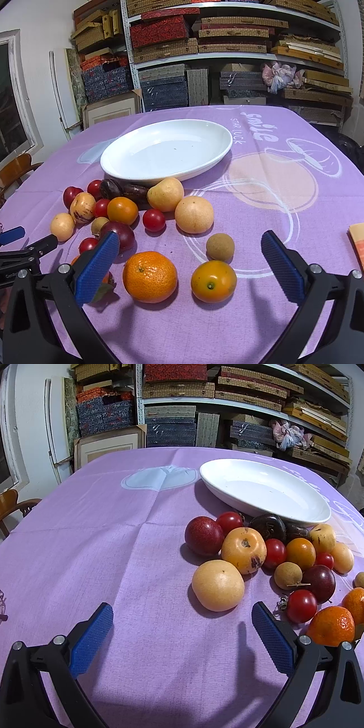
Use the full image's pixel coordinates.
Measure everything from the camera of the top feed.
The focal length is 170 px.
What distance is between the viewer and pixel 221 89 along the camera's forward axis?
1.20 m

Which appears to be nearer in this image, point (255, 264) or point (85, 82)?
point (255, 264)

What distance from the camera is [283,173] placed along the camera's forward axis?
25.1 cm

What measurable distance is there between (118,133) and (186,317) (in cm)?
55.8

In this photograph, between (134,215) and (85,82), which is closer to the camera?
(134,215)

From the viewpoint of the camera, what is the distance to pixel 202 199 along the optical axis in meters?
0.19

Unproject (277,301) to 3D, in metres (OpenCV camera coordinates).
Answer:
(0.083, 0.107, 0.108)

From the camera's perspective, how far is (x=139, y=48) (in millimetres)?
1046

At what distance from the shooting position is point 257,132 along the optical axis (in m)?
0.39

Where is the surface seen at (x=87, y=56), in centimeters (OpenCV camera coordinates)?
(-97.4, -126.7, 118.7)

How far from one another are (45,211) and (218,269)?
333 millimetres

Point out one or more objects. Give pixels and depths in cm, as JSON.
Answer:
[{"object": "small orange fruit", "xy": [213, 281], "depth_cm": 10.9}, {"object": "mandarin", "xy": [149, 276], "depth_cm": 11.6}, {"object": "empty white oval plate", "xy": [167, 148], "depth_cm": 35.9}, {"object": "brown longan", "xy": [219, 247], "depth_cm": 14.8}]

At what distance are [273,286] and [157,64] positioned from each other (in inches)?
59.19

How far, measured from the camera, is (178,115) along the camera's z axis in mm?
600

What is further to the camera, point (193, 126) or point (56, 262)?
point (193, 126)

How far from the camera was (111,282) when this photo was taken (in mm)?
146

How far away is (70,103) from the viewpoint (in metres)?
1.26

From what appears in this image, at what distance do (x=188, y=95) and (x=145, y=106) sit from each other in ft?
1.26
